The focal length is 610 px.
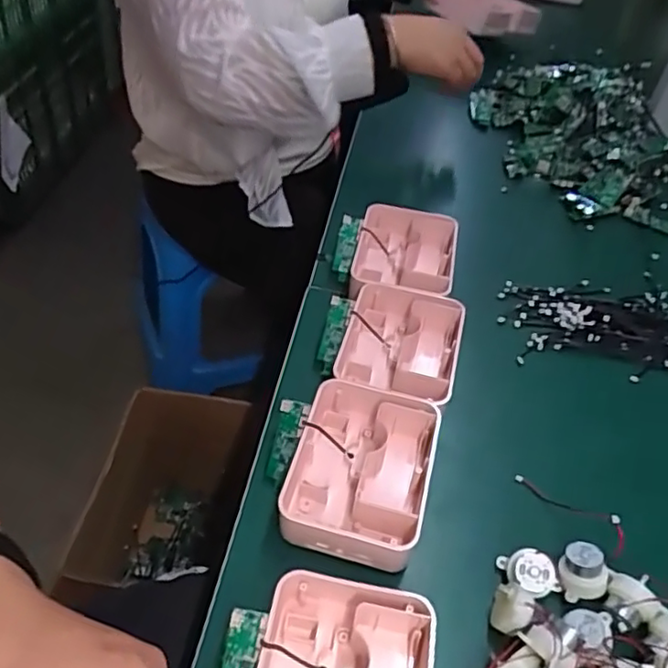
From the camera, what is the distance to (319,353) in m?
0.550

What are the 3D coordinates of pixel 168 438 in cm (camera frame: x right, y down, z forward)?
(-32.1, 20.4, 119.4)

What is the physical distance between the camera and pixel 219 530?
1.152 meters

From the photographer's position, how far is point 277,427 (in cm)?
47.6

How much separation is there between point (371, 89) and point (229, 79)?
168 mm

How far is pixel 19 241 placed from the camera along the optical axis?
5.580 feet

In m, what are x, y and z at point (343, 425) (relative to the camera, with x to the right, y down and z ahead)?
(0.008, 0.073, 0.493)

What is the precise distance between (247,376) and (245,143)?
52.3cm

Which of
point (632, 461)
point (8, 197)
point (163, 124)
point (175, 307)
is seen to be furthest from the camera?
point (8, 197)

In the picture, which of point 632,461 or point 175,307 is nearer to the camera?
point 632,461

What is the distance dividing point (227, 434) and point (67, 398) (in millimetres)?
731

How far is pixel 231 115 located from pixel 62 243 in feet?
3.788

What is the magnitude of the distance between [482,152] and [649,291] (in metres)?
0.343

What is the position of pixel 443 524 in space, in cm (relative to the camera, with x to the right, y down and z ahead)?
(8.2, 14.3, 46.1)

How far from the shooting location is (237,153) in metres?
0.901

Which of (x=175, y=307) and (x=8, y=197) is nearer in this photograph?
(x=175, y=307)

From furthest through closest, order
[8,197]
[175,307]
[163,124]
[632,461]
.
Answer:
[8,197], [175,307], [163,124], [632,461]

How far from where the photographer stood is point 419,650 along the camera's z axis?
378mm

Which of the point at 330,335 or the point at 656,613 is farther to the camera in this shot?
the point at 330,335

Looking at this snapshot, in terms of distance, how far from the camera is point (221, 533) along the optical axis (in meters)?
1.152

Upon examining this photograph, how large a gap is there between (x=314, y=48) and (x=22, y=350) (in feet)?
4.421

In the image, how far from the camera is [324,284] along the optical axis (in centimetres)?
64.0

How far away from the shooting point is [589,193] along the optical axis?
29.90 inches
